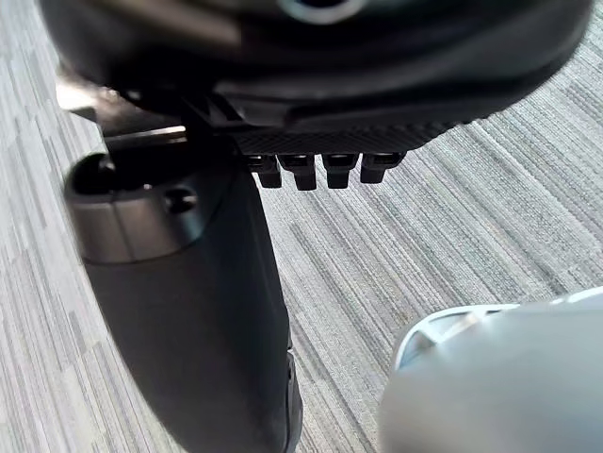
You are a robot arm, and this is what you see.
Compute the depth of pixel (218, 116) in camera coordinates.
I'd say 5 centimeters.
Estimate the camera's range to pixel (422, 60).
Roughly 4 centimeters from the viewpoint.
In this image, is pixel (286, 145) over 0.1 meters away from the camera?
No
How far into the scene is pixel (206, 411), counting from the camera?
About 6 centimeters.
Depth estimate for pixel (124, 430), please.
The camera is 71 centimeters from pixel (124, 430).
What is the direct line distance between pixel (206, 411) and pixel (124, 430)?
91 centimeters or so.
